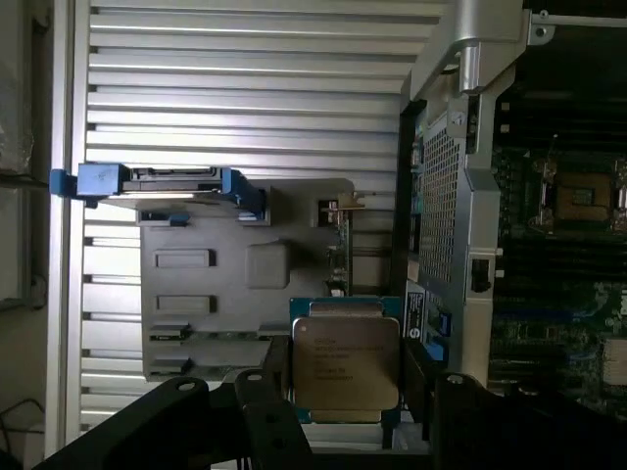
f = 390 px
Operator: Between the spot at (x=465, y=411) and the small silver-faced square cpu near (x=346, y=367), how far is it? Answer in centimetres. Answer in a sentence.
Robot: The vector from the small silver-faced square cpu near (x=346, y=367) to the spot at (x=465, y=411) has a length of 5.7 centimetres.
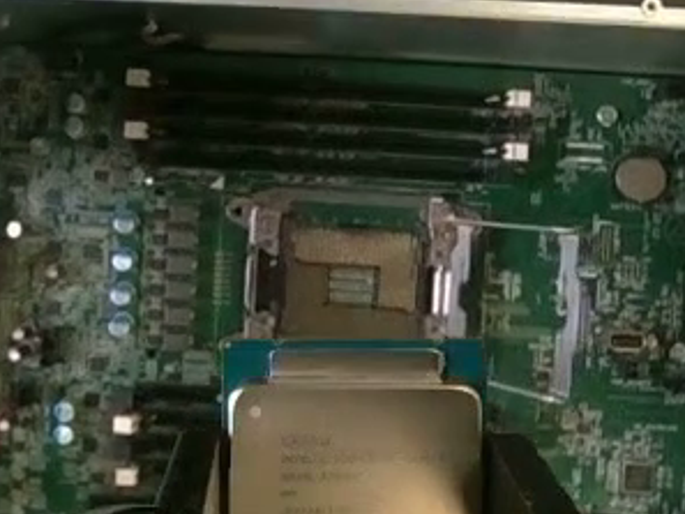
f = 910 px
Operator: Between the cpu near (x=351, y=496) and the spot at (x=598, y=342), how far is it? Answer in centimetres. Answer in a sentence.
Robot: The vector from the spot at (x=598, y=342) to the cpu near (x=351, y=496) has a length of 26.1 centimetres.
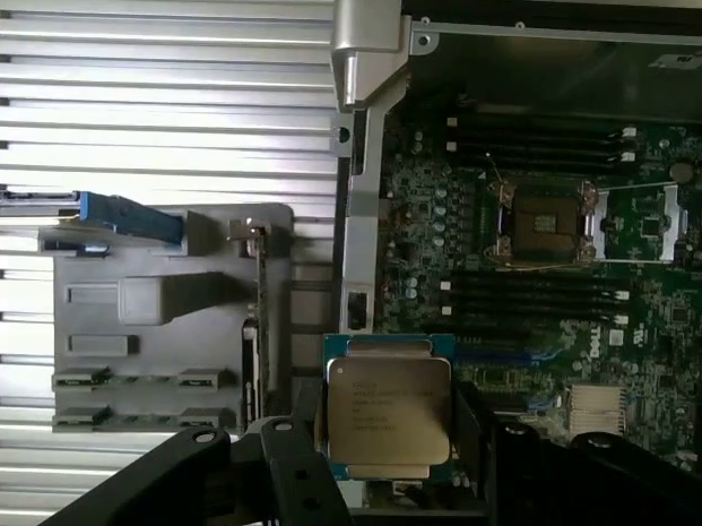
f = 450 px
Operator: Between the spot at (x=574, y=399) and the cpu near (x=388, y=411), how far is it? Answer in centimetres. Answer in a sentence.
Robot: The vector from the cpu near (x=388, y=411) to the spot at (x=574, y=399) has a length of 31.0 centimetres.
